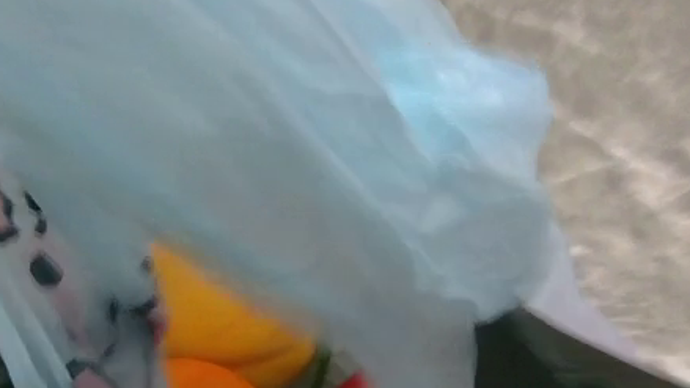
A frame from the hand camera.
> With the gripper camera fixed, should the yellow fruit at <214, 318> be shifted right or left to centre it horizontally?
right
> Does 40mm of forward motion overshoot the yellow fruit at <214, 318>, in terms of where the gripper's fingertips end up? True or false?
True.
